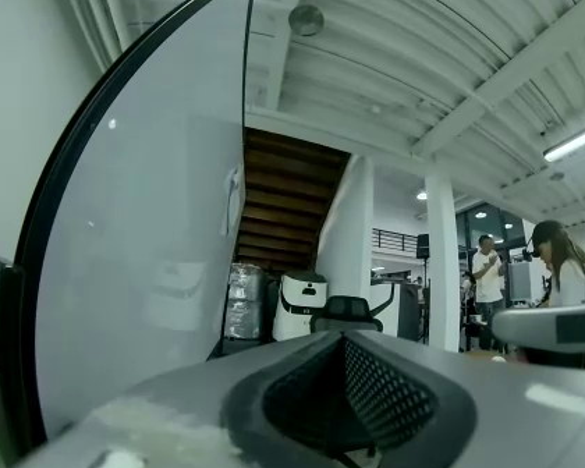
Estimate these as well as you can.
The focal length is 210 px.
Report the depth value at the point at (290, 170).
roughly 8.0 ft
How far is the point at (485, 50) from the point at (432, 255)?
roughly 6.4 ft
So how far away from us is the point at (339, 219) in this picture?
roughly 8.5 ft
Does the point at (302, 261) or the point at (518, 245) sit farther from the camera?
the point at (518, 245)
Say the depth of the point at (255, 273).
roughly 7.9 ft
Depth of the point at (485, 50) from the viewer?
roughly 2.7 ft
